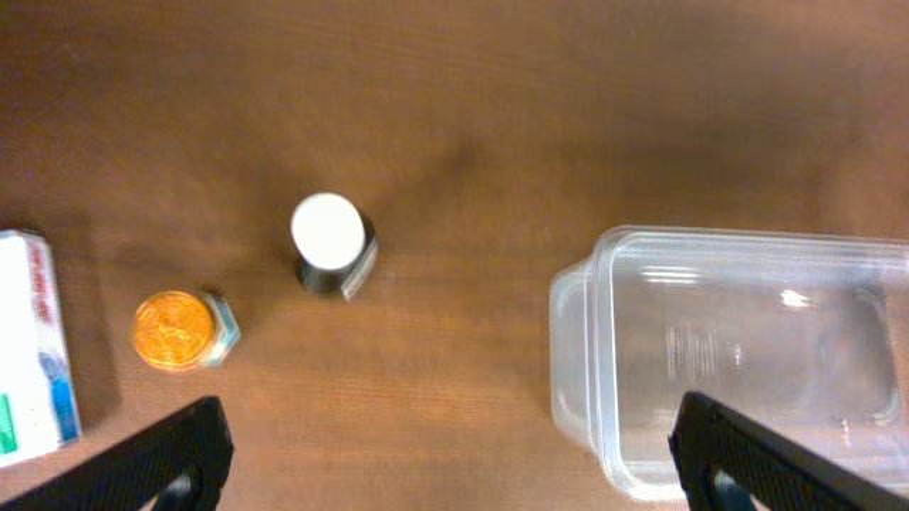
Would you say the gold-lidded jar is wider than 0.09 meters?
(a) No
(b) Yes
a
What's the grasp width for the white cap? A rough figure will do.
0.03 meters
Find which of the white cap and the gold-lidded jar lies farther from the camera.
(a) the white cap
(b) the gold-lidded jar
b
